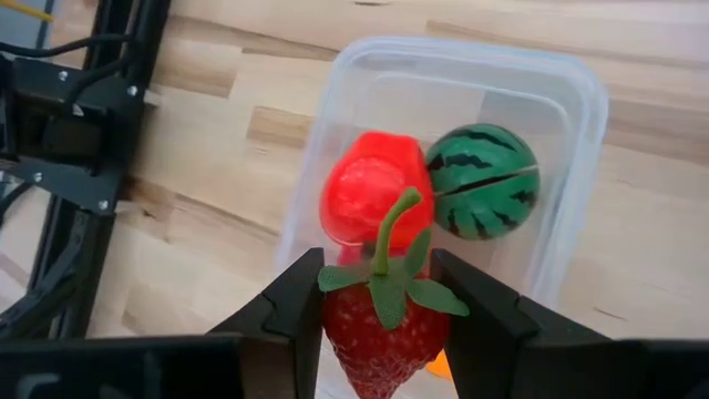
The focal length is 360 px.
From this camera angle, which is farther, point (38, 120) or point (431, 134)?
point (38, 120)

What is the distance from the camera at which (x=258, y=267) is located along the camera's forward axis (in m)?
0.288

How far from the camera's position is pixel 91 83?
1.055 feet

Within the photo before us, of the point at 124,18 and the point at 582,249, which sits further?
the point at 124,18

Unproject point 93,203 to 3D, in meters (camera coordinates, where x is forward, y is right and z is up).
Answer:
(0.328, -0.240, -0.001)

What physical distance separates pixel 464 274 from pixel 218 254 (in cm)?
26.0

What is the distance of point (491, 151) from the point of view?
17.0 cm

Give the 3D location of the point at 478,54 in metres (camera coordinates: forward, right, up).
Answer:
(0.152, 0.053, 0.063)

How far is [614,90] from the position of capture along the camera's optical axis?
204mm

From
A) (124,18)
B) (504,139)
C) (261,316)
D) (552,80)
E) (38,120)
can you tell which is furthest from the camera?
(124,18)

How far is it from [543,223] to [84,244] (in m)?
0.390

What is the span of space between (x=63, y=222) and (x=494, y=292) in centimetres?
42.5

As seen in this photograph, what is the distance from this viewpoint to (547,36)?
0.219 meters

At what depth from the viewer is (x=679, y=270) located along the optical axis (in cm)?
18.8

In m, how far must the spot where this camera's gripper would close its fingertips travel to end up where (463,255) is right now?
0.135

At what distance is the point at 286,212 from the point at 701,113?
0.856 ft

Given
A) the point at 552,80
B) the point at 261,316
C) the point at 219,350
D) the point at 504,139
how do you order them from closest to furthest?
the point at 219,350, the point at 261,316, the point at 552,80, the point at 504,139

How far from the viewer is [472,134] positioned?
0.177 meters

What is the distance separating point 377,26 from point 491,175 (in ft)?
0.520

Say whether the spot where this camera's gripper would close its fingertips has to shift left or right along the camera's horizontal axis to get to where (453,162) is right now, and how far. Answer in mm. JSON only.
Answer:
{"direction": "right", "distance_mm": 39}

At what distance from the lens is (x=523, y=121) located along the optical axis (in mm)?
222

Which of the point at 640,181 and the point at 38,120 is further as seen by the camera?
the point at 38,120

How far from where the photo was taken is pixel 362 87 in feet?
0.622

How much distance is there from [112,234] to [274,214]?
0.192 meters

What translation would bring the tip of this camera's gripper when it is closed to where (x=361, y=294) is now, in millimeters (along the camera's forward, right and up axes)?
(-23, -8, -4)

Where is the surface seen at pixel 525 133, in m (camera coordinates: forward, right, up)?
(0.221, 0.107, 0.043)

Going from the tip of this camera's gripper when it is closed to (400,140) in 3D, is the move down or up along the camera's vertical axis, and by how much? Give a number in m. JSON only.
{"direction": "up", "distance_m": 0.049}
